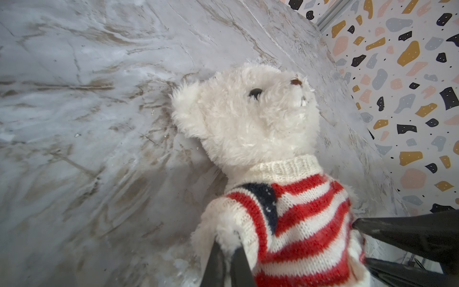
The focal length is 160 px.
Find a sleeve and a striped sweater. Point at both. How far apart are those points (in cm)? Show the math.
Sleeve: at (239, 216), depth: about 9.6 cm
Striped sweater: at (284, 206), depth: about 10.8 cm
Gap in the image plane: about 3.1 cm
Depth gap = 10.8 - 9.6 = 1.2 cm
Straight-line distance = sqrt(gap in the image plane^2 + depth gap^2) = sqrt(3.1^2 + 1.2^2) = 3.3 cm
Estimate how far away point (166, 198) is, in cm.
15.0
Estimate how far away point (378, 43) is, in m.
0.540
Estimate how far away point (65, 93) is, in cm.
13.8
